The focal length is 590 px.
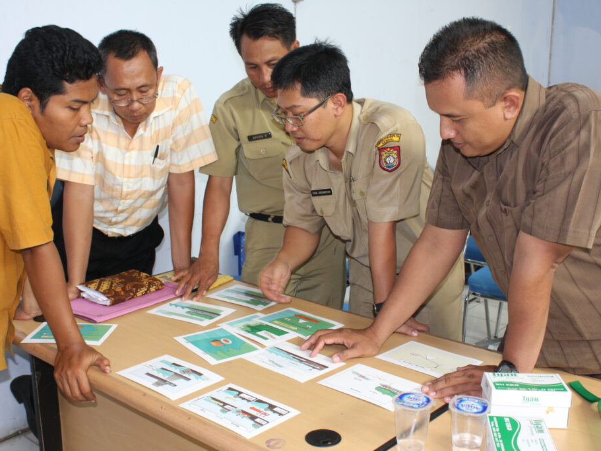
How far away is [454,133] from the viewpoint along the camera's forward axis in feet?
4.64

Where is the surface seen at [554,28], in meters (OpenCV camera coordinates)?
(2.87, -2.23, 6.66)

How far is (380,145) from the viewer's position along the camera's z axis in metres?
1.90

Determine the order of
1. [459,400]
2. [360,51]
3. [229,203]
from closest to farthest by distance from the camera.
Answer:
[459,400] → [229,203] → [360,51]

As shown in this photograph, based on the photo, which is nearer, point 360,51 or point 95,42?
point 95,42

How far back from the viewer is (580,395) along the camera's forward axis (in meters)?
1.39

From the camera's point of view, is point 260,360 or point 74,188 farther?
point 74,188

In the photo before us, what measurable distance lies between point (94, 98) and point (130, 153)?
66 cm

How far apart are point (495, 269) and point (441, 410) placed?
0.46 m

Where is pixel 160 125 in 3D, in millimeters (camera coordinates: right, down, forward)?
(-559, -401, 2352)

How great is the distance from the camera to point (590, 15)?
258 inches

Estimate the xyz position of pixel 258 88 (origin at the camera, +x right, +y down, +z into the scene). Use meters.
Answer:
(-0.17, -0.56, 2.39)

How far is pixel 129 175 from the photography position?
2324 mm

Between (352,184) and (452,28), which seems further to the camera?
(352,184)

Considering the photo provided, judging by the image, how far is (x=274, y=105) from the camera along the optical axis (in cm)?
258

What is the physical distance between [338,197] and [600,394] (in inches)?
40.8

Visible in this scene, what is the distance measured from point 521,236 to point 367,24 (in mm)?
3554

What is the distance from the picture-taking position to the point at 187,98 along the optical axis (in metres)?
2.43

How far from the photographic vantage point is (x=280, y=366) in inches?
61.4

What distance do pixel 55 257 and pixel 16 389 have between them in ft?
5.02

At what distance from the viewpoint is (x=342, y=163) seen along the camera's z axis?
2.02 m

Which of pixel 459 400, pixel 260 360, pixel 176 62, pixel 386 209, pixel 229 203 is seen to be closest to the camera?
pixel 459 400

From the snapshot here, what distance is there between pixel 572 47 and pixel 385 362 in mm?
6271
